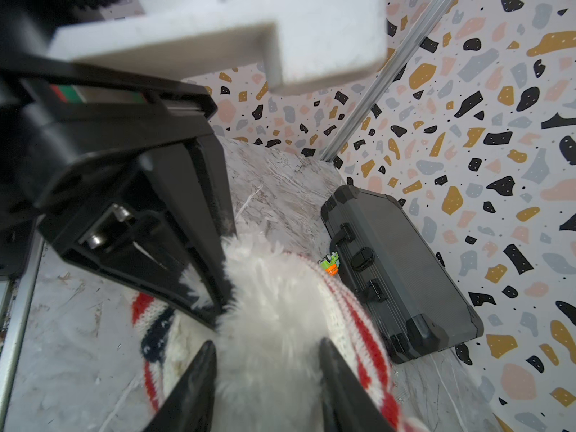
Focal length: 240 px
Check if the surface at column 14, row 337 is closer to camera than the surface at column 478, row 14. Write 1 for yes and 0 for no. 1
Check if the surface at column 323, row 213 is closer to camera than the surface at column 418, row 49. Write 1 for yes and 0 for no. 1
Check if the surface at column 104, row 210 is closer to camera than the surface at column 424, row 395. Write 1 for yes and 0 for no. 1
